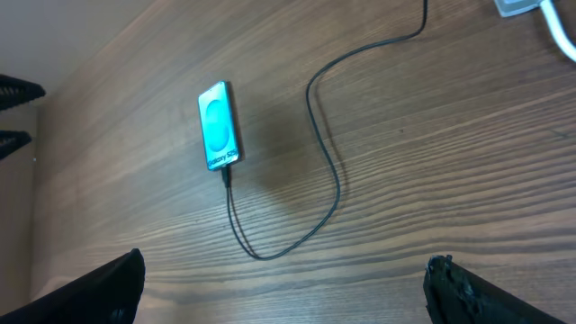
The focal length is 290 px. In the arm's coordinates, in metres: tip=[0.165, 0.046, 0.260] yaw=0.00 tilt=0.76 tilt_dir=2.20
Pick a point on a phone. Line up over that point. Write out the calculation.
Phone: at (217, 121)
Where the gripper would land: (405, 227)
Error right in the image ≈ -0.289 m
Error up in the image ≈ 0.165 m
Image right, in the arm's axes = (cos(yaw), sin(yaw)) = (cos(0.00), sin(0.00)) = (1.000, 0.000)
Image up, in the arm's axes = (-sin(yaw), cos(yaw)) = (0.000, 1.000)
Move = error right * image right + error up * image up = -0.289 * (1.000, 0.000) + 0.165 * (0.000, 1.000) = (-0.289, 0.165) m
Target = tip + move = (0.165, 0.046) + (-0.289, 0.165) = (-0.124, 0.211) m
Distance to move = sqrt((-0.289)^2 + 0.165^2) = 0.333 m
Lined up before the move (within 0.02 m)? 0.333 >= 0.02, so no
